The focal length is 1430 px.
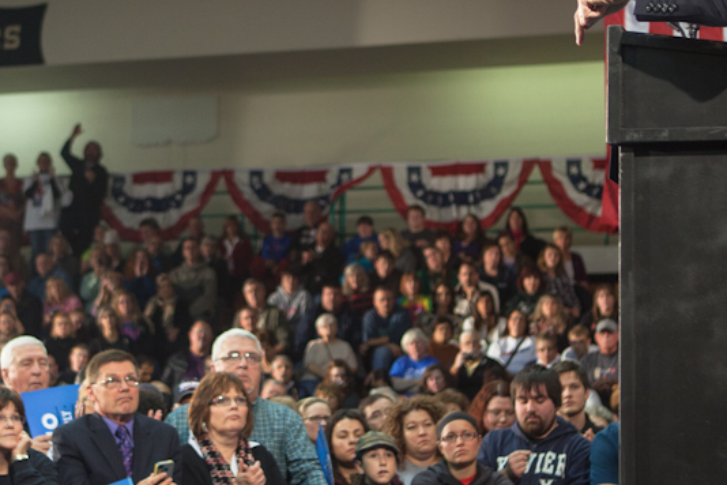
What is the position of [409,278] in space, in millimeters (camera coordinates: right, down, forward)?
(390, 308, 12369)

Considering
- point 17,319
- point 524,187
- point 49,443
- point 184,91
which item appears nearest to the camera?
point 49,443

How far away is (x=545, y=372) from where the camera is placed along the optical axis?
6910 mm

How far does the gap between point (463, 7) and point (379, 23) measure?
38.3 inches

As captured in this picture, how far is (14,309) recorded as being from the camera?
12.7 metres

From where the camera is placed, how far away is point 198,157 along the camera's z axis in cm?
1805

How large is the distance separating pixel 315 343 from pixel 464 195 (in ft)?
12.3

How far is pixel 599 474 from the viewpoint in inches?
245

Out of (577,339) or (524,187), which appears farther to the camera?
(524,187)

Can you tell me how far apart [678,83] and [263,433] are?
415 cm

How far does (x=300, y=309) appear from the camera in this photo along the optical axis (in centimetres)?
1252

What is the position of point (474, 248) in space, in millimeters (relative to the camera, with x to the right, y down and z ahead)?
(999, 53, 12987)

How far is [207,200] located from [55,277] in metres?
2.67

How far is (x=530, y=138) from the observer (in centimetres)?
1715

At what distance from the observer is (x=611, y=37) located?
7.70 ft

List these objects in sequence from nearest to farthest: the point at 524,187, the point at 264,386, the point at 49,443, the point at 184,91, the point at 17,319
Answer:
the point at 49,443 < the point at 264,386 < the point at 17,319 < the point at 524,187 < the point at 184,91

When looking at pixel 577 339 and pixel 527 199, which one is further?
pixel 527 199

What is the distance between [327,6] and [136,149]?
11.3ft

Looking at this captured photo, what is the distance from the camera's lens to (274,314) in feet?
39.5

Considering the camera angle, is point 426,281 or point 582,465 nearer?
point 582,465

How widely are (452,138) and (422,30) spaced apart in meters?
1.78

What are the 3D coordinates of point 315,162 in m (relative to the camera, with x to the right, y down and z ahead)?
(-0.60, -0.98, 17.62)

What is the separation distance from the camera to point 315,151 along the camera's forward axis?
17.7m
